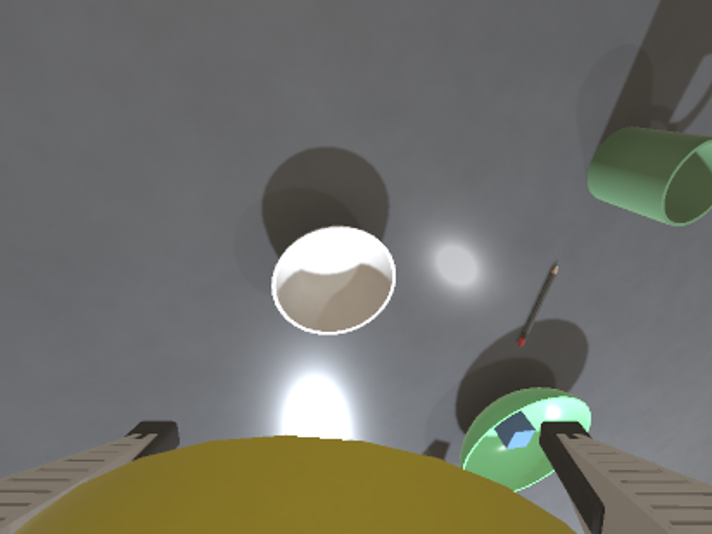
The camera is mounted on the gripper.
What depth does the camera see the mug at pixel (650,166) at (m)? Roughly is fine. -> The depth is 0.26 meters.
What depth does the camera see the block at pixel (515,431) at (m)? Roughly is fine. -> The depth is 0.43 meters.
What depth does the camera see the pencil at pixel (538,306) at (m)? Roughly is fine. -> The depth is 0.38 meters.
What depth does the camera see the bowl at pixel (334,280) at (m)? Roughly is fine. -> The depth is 0.31 meters.
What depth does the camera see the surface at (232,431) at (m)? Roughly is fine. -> The depth is 0.38 meters.
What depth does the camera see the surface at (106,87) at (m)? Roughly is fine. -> The depth is 0.22 meters.
